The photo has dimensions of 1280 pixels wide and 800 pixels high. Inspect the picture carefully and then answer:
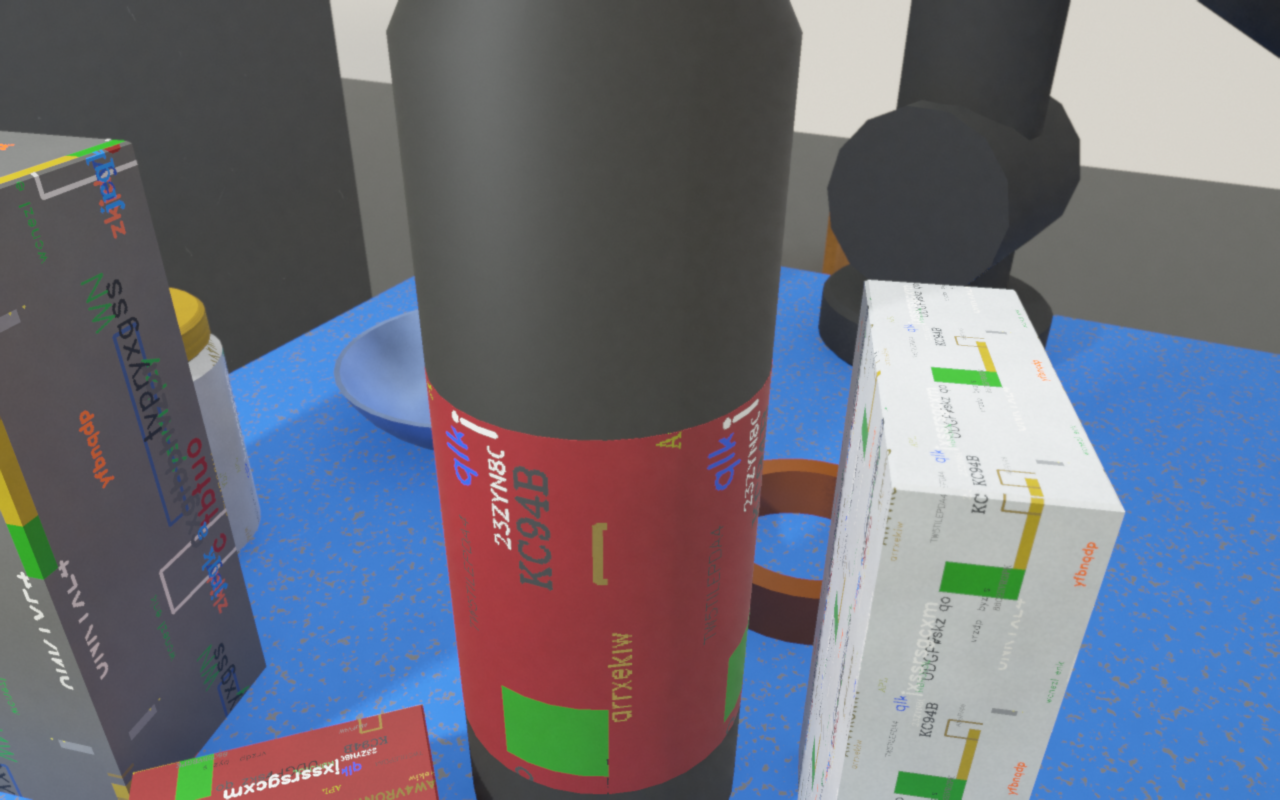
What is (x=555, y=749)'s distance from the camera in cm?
24.8

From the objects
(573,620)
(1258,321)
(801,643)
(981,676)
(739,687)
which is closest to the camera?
(981,676)

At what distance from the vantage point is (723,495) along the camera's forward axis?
220 millimetres

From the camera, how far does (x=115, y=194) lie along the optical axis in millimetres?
247

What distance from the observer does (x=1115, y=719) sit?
0.330 m

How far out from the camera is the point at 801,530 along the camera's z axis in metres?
0.424

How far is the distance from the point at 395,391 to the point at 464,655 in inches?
10.90

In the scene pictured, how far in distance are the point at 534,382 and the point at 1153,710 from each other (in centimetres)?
27.7

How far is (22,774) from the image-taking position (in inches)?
11.38

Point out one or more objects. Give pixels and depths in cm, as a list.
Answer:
- box (951,555): 15.7 cm

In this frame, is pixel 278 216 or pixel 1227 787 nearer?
pixel 1227 787

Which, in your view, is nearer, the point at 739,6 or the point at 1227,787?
the point at 739,6

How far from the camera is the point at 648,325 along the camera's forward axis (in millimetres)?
186

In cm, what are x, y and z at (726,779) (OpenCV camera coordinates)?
(2.7, 11.8, 28.7)

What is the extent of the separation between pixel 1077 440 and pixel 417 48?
0.461 feet

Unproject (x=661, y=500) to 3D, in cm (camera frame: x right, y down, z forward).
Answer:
(0.5, 2.3, 20.9)

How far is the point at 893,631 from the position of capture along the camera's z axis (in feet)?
0.547

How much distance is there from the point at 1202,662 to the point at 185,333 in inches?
16.16
